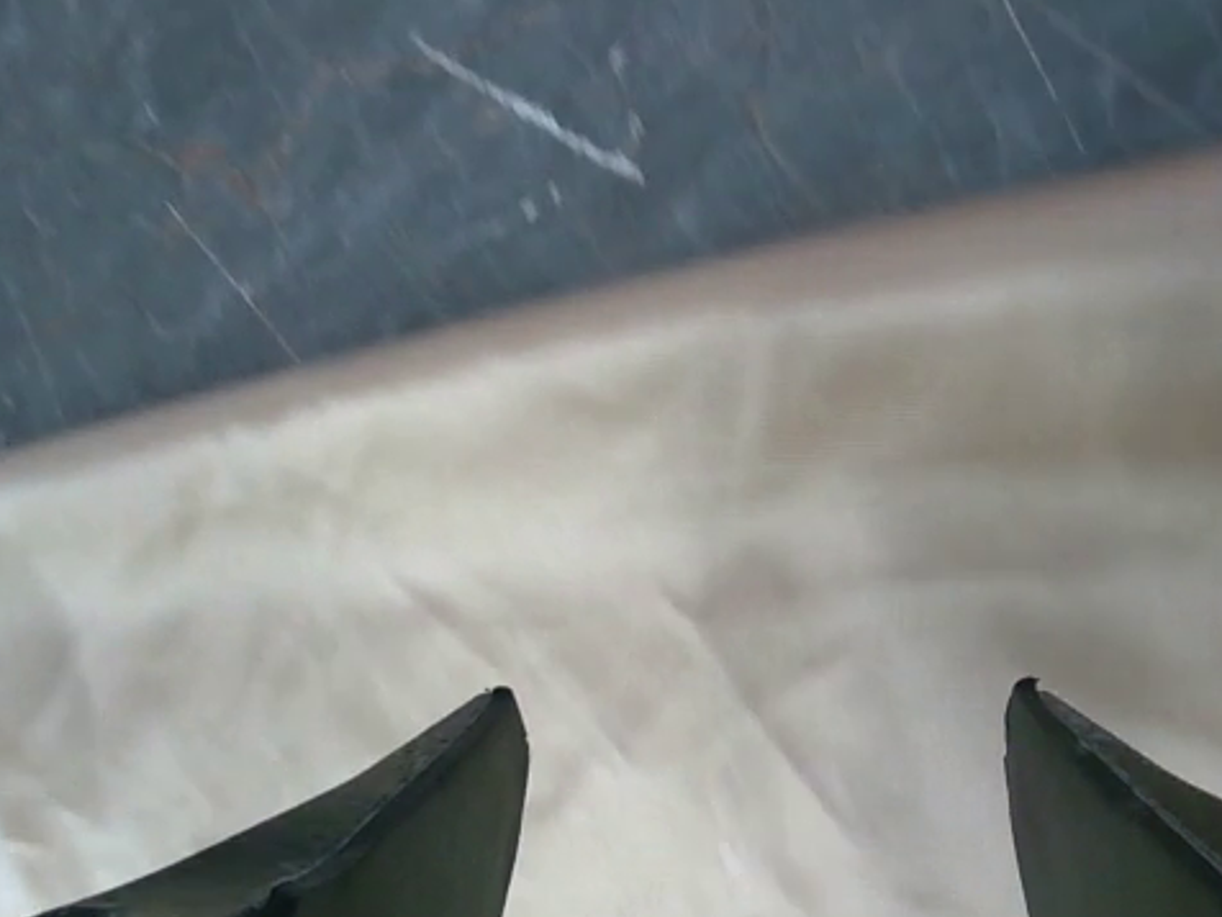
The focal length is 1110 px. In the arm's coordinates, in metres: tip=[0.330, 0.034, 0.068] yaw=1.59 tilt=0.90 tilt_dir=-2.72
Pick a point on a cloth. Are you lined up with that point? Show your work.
Cloth: pixel (897, 463)
Where the gripper would land if lowered vertically: (913, 658)
Error right in the image ≈ -0.003 m
Error up in the image ≈ 0.035 m
Image right, in the arm's axes = (cos(yaw), sin(yaw)) = (cos(1.59), sin(1.59)) = (-0.019, 1.000)
Image up, in the arm's axes = (-sin(yaw), cos(yaw)) = (-1.000, -0.019)
Move = error right · image right + error up · image up = -0.003 · (-0.019, 1.000) + 0.035 · (-1.000, -0.019) = (-0.035, -0.004) m
Target = tip + move = (0.330, 0.034) + (-0.035, -0.004) = (0.295, 0.030) m
Distance to move = √((-0.035)² + (-0.004)²) = 0.035 m
Lined up (within 0.02 m)? 0.035 ≥ 0.02, so no
